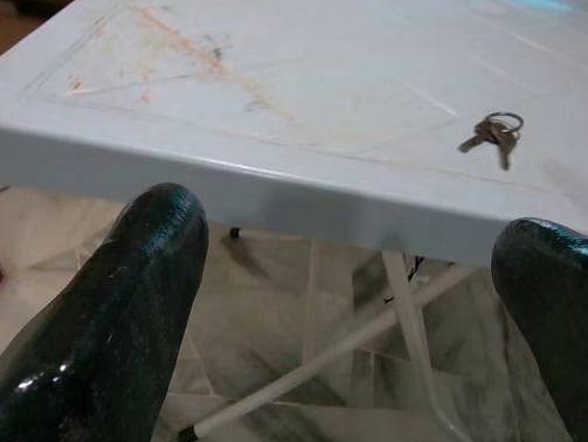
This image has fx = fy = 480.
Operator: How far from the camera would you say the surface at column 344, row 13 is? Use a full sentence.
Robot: The z-distance from the camera to the surface at column 344, row 13 is 44.9 cm.
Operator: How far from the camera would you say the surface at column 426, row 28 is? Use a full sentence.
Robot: The z-distance from the camera to the surface at column 426, row 28 is 45.6 cm.
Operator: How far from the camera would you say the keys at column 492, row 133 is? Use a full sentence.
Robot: The z-distance from the camera to the keys at column 492, row 133 is 32.6 cm.
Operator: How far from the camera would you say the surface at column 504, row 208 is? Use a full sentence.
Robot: The z-distance from the camera to the surface at column 504, row 208 is 27.1 cm.
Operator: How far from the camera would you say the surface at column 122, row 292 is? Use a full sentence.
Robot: The z-distance from the camera to the surface at column 122, row 292 is 6.7 cm.
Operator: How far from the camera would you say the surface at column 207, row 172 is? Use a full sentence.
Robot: The z-distance from the camera to the surface at column 207, row 172 is 26.2 cm.
